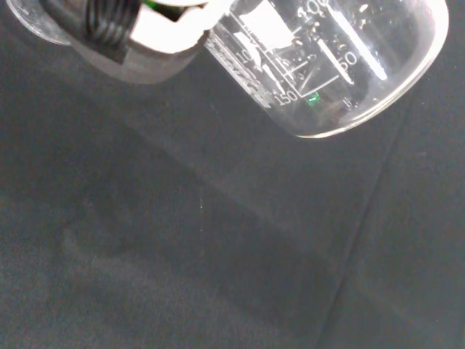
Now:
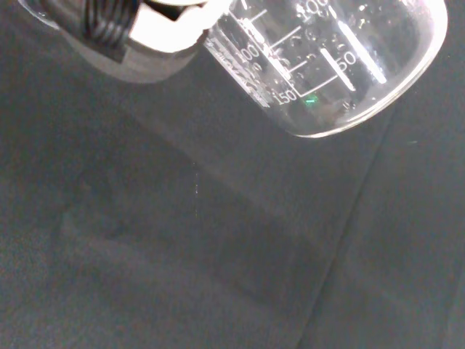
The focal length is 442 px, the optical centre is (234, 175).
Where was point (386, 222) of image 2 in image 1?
[397, 236]
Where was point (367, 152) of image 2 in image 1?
[375, 164]
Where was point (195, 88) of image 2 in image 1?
[199, 101]
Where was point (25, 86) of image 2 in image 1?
[26, 102]
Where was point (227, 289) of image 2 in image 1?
[233, 307]
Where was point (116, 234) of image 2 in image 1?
[119, 252]
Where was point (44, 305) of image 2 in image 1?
[45, 326]
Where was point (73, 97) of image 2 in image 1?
[75, 111]
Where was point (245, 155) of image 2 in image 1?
[251, 169]
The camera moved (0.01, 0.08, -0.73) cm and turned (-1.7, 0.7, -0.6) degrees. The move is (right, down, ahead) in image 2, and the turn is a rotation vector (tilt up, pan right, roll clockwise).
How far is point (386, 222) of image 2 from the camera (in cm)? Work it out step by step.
Match in image 1: (397, 236)
Lens distortion: small
Corrected for the turn = (397, 236) rotated by (1.7, -0.7, 0.6) degrees = (390, 224)
Shift in x = 390 − 386 = 4 px, too small to triangulate
Estimated depth ≈ 43.6 cm
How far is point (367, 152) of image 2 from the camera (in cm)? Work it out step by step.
Match in image 1: (375, 164)
Lens distortion: small
Corrected for the turn = (375, 164) rotated by (1.7, -0.7, 0.6) degrees = (369, 152)
Shift in x = 369 − 367 = 2 px, too small to triangulate
Estimated depth ≈ 41.3 cm
